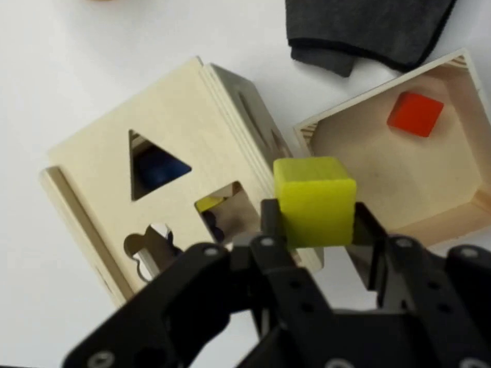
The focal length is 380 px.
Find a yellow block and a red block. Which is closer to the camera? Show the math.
Yellow block: pixel (317, 209), depth ≈ 15.6 cm
Red block: pixel (416, 114), depth ≈ 29.9 cm
Depths: 15.6 < 29.9
Closer to the camera: yellow block
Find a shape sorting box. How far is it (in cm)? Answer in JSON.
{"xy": [182, 109], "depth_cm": 23.7}
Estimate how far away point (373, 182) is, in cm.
34.6
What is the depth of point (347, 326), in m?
0.089
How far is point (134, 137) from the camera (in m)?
0.256
